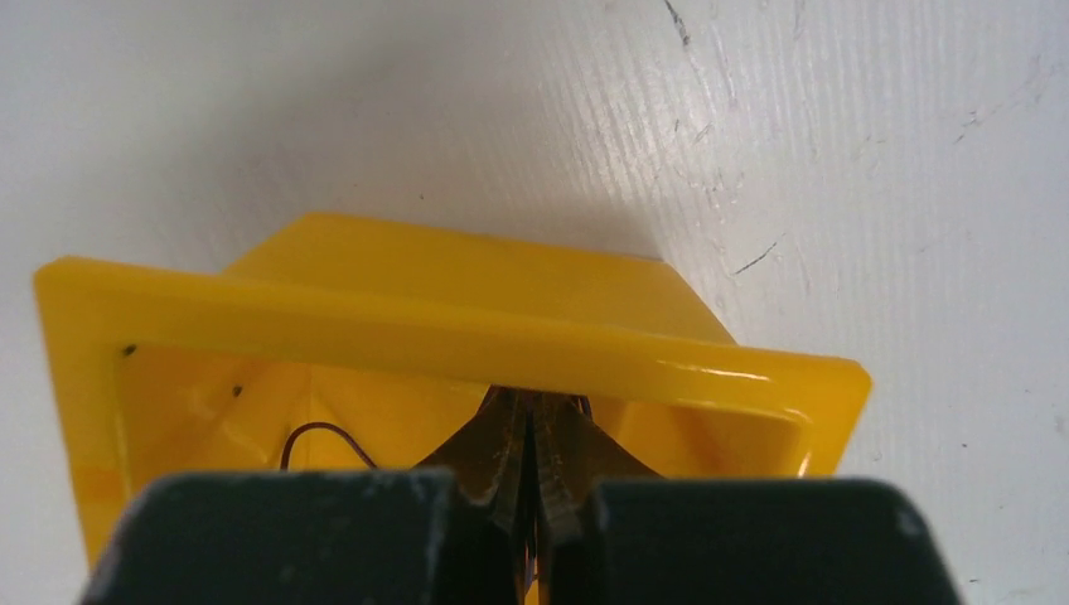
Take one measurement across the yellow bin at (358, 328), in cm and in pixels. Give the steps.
Actual span: about 11.8 cm
Opposite edges: (58, 404), (721, 326)
Span in the image = sqrt((721 - 58)^2 + (404 - 326)^2) = 668 px
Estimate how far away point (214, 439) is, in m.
0.10
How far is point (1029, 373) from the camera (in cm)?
17.7
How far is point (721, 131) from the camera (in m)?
0.14
